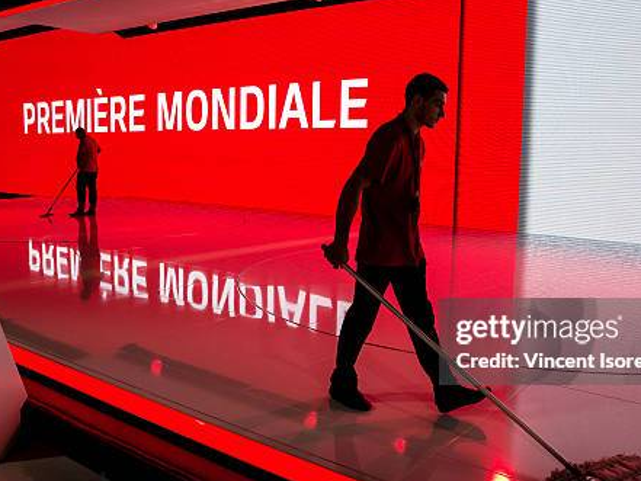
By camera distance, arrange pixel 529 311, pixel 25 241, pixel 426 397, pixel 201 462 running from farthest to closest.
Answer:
pixel 25 241, pixel 529 311, pixel 426 397, pixel 201 462

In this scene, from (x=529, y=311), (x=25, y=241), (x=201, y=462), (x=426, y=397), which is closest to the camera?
(x=201, y=462)

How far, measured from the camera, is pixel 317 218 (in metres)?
9.22

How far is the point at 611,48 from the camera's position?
678 cm

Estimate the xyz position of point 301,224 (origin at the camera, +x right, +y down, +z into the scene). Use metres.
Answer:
(-0.25, -0.22, 8.59)

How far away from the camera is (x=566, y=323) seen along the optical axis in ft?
12.8

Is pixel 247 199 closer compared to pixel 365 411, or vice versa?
pixel 365 411

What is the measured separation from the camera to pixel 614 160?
6938mm

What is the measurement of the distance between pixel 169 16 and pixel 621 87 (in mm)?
6369

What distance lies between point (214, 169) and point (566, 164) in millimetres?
5905

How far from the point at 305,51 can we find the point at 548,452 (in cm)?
810

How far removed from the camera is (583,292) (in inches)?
184

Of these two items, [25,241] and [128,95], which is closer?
[25,241]

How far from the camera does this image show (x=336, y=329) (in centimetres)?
367

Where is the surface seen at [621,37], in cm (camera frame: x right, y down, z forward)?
(330, -223, 669)

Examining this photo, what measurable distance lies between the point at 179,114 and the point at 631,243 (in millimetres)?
7664

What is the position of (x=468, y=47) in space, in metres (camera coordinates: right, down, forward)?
(1.86, -2.42, 7.74)

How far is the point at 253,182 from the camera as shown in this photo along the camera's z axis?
10.3 meters

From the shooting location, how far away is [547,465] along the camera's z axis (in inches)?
78.6

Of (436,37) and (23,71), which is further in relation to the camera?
(23,71)

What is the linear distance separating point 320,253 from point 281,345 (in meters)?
2.89

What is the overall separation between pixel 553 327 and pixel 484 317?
0.44m

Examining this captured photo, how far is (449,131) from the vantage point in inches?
314
